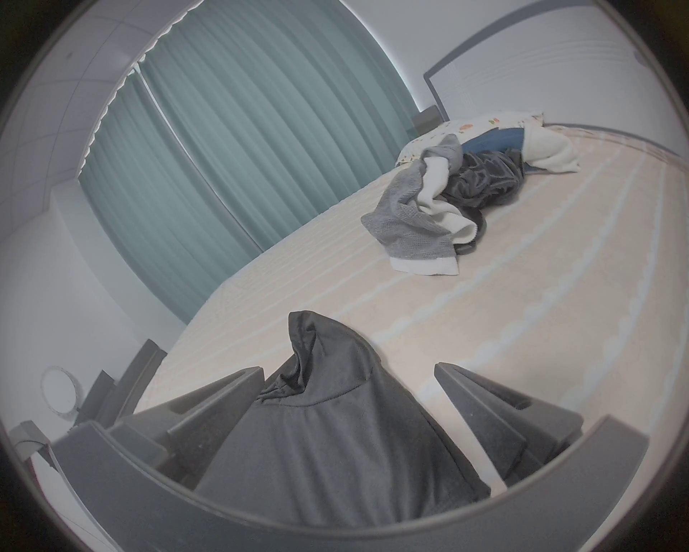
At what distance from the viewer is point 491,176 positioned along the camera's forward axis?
0.743 feet

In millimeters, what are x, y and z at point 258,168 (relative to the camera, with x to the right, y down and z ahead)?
(-668, -844, 1254)

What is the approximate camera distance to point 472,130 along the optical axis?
0.44m

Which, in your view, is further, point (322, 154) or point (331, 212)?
point (322, 154)

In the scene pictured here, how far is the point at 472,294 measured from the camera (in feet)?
0.59

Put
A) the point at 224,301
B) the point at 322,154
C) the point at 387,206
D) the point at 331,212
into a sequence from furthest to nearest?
1. the point at 322,154
2. the point at 331,212
3. the point at 224,301
4. the point at 387,206

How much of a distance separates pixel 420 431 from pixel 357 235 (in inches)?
17.30

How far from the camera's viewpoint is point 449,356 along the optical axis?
14.8 centimetres

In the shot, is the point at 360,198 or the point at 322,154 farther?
the point at 322,154

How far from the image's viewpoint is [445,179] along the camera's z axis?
216 millimetres

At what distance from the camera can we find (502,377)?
0.11 m

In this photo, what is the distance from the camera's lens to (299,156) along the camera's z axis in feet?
4.08

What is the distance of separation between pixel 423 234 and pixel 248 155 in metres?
1.55

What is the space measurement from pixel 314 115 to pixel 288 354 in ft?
5.05

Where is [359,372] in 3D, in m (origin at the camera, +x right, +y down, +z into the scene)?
(0.015, 0.096, 0.174)

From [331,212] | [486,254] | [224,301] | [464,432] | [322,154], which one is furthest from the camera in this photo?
[322,154]

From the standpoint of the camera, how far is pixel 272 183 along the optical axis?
1331 millimetres

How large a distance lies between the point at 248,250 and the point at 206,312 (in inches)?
32.05

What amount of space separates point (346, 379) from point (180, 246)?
7.037 ft

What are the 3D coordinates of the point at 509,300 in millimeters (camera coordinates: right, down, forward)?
(164, 24, 147)

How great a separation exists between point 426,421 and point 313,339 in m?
0.17

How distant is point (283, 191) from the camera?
53.94 inches

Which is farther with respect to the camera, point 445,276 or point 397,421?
point 445,276
